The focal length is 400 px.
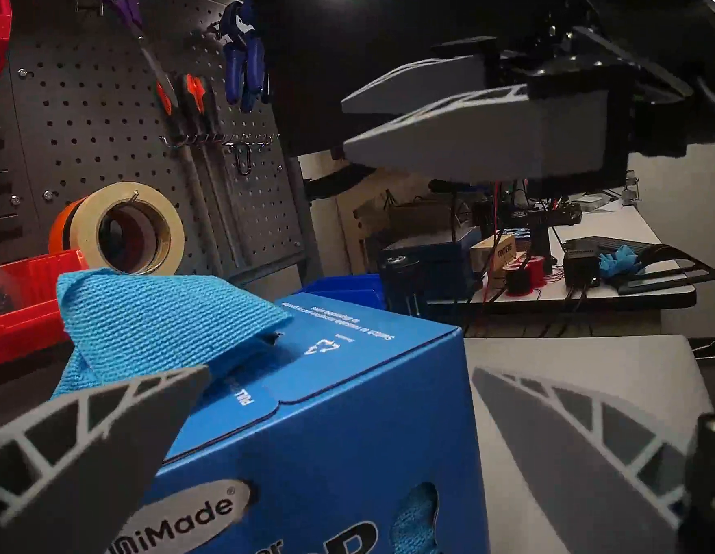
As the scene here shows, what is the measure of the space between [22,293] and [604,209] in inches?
80.90

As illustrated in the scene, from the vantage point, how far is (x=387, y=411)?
0.533ft

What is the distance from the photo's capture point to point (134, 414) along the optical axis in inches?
3.03

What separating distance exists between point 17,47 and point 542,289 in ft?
3.406

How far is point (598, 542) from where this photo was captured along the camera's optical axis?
0.213 ft

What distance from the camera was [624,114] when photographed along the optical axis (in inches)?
4.24

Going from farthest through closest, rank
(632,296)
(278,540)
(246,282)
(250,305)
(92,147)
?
1. (632,296)
2. (246,282)
3. (92,147)
4. (250,305)
5. (278,540)

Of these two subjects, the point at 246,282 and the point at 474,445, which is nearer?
the point at 474,445

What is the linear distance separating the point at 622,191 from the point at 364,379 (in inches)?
82.76

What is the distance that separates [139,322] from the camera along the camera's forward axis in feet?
0.468

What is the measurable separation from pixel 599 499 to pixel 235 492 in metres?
0.112

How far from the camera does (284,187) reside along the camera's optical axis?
755mm

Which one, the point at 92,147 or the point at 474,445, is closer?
the point at 474,445

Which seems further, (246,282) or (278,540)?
(246,282)

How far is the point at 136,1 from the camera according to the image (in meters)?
0.416

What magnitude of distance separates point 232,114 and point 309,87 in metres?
0.177

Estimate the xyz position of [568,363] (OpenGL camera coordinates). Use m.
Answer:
(0.319, -0.131, -0.583)

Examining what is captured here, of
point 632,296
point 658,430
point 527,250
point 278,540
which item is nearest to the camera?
point 658,430

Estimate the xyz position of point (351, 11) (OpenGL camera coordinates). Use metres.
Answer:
(-0.005, 0.361, -0.502)

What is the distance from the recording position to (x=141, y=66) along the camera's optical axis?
510 millimetres

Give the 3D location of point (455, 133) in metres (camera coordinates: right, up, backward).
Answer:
(0.031, 0.044, -0.119)

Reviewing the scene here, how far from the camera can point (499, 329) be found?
898 millimetres

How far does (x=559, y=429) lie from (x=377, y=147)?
0.098 m
